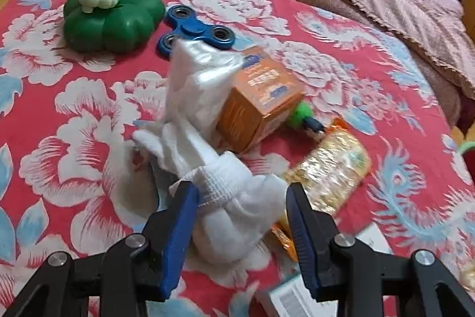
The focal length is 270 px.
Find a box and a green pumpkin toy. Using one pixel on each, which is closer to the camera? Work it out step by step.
Box: at (265, 94), depth ≈ 15.8 cm
Green pumpkin toy: at (114, 16), depth ≈ 18.7 cm
Compare the depths: 15.8 < 18.7
Closer: box
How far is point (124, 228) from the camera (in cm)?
13.2
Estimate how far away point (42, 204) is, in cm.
12.1
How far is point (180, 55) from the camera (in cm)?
13.1
